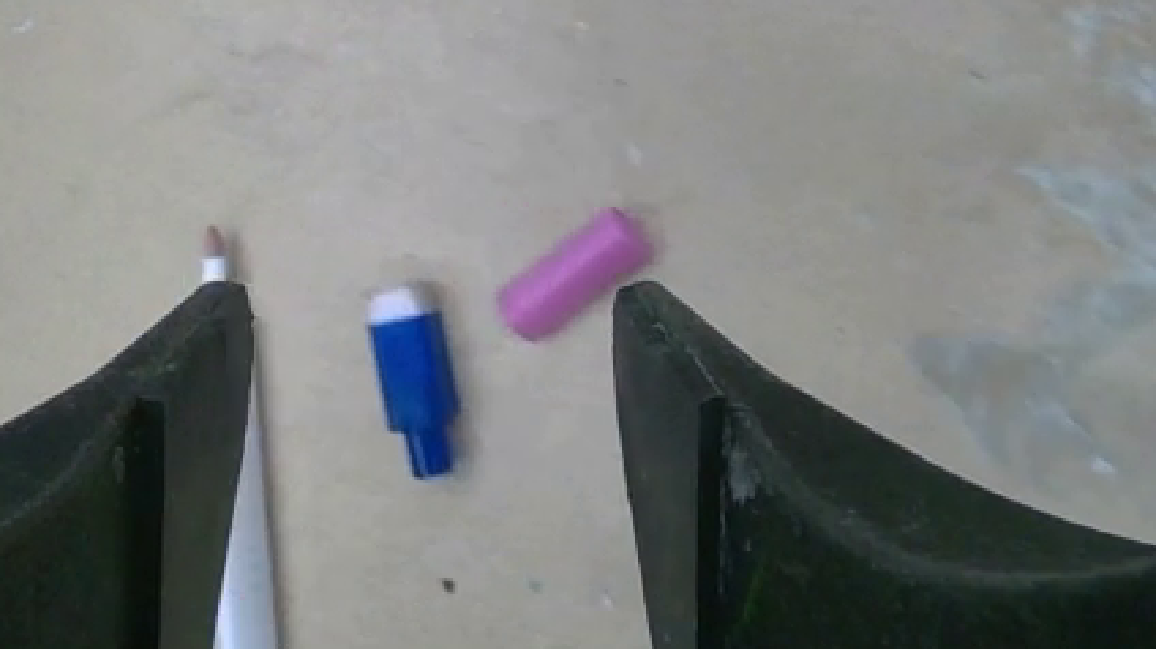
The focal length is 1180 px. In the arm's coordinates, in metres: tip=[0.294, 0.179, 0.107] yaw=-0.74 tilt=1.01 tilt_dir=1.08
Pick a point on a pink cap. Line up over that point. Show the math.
Pink cap: pixel (592, 260)
Going straight down, the gripper lands at: (608, 287)
Error right in the picture ≈ -0.001 m
Error up in the picture ≈ 0.006 m
Picture right, in the arm's axes = (cos(yaw), sin(yaw)) = (cos(-0.74), sin(-0.74)) = (0.738, -0.674)
Picture up, in the arm's axes = (-sin(yaw), cos(yaw)) = (0.674, 0.738)
Move = error right × picture right + error up × picture up = -0.001 × (0.738, -0.674) + 0.006 × (0.674, 0.738) = (0.003, 0.005) m
Target = tip + move = (0.294, 0.179) + (0.003, 0.005) = (0.297, 0.184) m
Distance to move = √(0.003² + 0.005²) = 0.006 m
Lined up before moving (within 0.02 m)? 0.006 < 0.02, so yes
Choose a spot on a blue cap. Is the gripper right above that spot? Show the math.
Blue cap: pixel (407, 325)
Going straight down, the gripper lands at: (608, 287)
Error right in the picture ≈ -0.039 m
Error up in the picture ≈ -0.007 m
Picture right, in the arm's axes = (cos(yaw), sin(yaw)) = (cos(-0.74), sin(-0.74)) = (0.738, -0.674)
Picture up, in the arm's axes = (-sin(yaw), cos(yaw)) = (0.674, 0.738)
Move = error right × picture right + error up × picture up = -0.039 × (0.738, -0.674) + (-0.007) × (0.674, 0.738) = (-0.034, 0.021) m
Target = tip + move = (0.294, 0.179) + (-0.034, 0.021) = (0.260, 0.200) m
Distance to move = √((-0.034)² + 0.021²) = 0.040 m
Lined up (within 0.02 m)? 0.040 ≥ 0.02, so no
